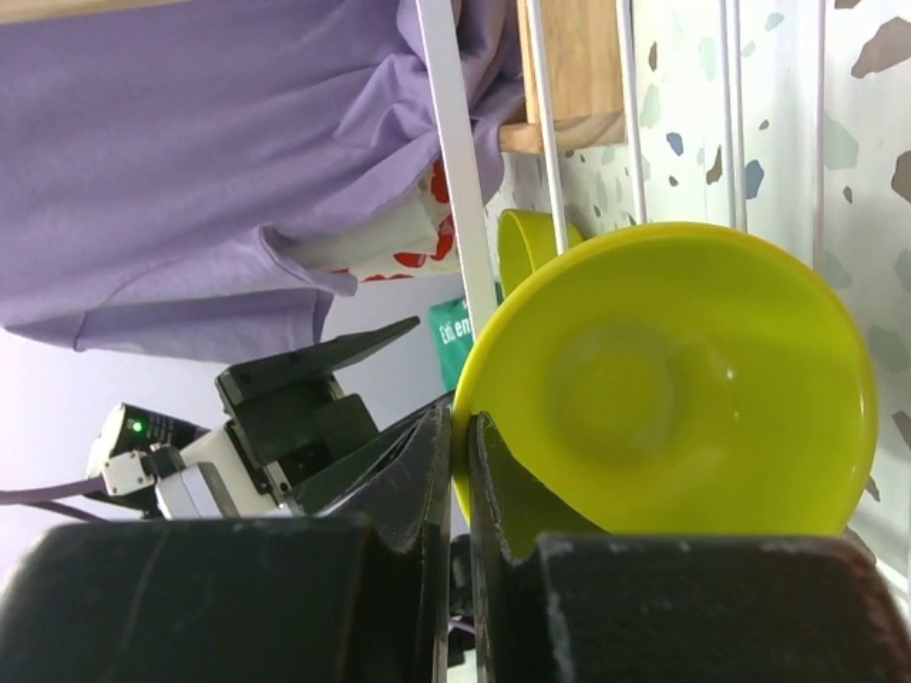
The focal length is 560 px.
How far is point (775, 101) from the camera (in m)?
0.191
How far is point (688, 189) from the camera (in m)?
0.257
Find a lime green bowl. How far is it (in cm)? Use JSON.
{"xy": [675, 373], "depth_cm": 17.2}
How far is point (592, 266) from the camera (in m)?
0.145
